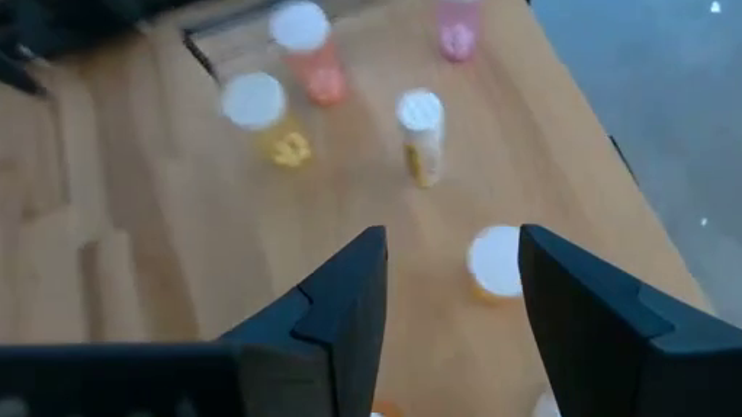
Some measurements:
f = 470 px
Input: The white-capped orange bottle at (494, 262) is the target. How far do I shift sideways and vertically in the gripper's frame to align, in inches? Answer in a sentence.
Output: The in-plane displacement from the gripper axis to the white-capped orange bottle at (494, 262) amounts to 0.7 inches to the right and 1.7 inches down.
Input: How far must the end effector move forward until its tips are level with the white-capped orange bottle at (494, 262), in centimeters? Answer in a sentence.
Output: The fingertips would come level with the white-capped orange bottle at (494, 262) after a forward move of 5.8 centimeters.
